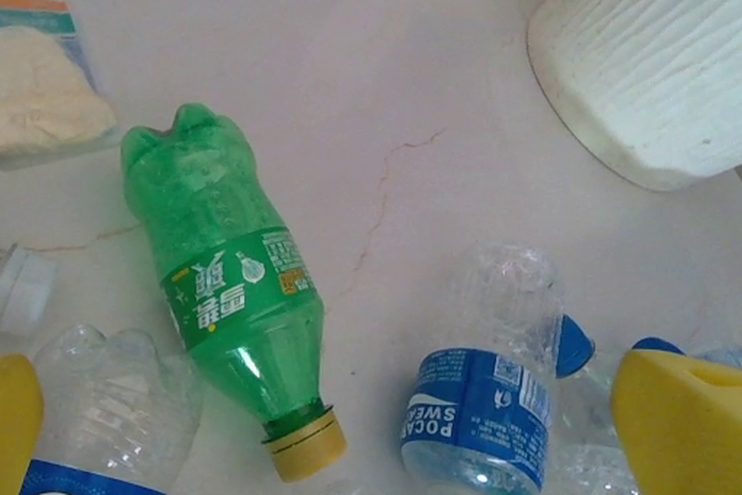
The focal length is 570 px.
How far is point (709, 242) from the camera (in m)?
0.507
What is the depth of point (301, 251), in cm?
31.0
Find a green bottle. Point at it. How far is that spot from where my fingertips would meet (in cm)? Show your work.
Where the fingertips would meet: pixel (324, 382), depth ≈ 9.4 cm
Green bottle: pixel (230, 272), depth ≈ 22.1 cm
Forward = object depth - fingertip depth = 22.1 - 9.4 = 12.7 cm
Right of the fingertips ≈ -3.4 cm
Down from the fingertips ≈ 0.5 cm
Distance = √(forward² + right² + down²) = √(12.7² + (-3.4)² + 0.5²) = 13.2 cm
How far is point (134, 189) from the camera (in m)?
0.246
